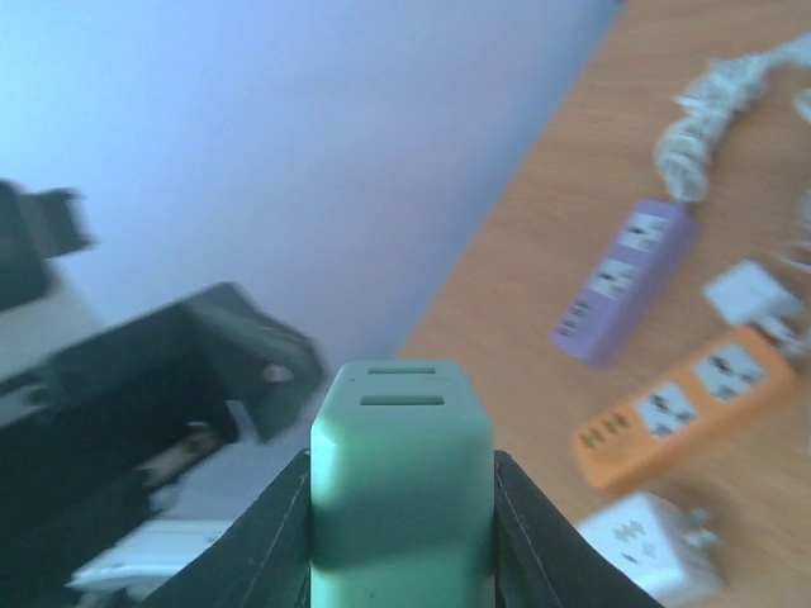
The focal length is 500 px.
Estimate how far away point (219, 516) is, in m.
0.748
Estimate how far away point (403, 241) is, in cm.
71.5
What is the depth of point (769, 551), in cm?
30.4
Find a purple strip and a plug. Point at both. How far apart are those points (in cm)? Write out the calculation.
Purple strip: at (624, 281), depth ≈ 43.4 cm
Plug: at (750, 294), depth ≈ 35.1 cm
Offset in the image plane ≈ 5.5 cm
Depth offset = 43.4 − 35.1 = 8.3 cm
Total distance = √(offset in the image plane² + depth offset²) = √(5.5² + 8.3²) = 10.0 cm
